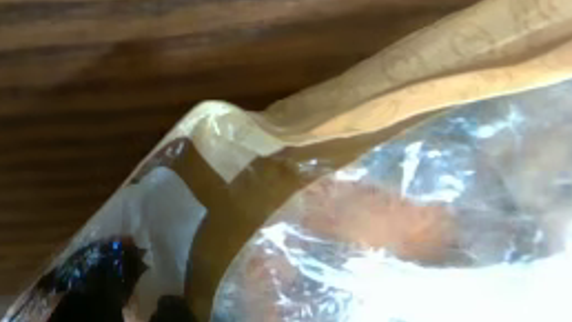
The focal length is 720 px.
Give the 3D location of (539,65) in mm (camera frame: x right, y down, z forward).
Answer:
(31, -12, 98)

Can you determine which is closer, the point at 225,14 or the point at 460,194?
the point at 225,14

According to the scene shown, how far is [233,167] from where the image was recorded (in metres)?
0.096

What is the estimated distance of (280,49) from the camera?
3.56 inches

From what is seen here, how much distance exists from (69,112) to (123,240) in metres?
0.021

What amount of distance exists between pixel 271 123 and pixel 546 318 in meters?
0.067

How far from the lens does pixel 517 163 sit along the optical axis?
10.8cm

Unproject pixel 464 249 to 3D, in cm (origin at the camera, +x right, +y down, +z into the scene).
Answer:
(2.5, 1.3, 11.7)

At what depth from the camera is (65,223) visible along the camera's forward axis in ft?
0.331

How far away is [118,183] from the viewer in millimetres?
98

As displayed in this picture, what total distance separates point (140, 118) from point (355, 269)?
4.0cm

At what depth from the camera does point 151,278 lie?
98 millimetres

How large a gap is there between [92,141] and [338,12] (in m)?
0.035

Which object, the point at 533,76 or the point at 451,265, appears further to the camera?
the point at 451,265

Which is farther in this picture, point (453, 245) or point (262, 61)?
point (453, 245)

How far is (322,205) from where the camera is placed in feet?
0.333

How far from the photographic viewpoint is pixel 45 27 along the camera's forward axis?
7.7 cm

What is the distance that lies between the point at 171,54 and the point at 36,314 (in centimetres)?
5.2

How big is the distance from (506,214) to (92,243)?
6.0 cm

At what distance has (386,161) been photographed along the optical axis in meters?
0.100

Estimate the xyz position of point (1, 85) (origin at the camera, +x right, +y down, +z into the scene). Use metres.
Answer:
(-0.034, -0.009, 0.081)
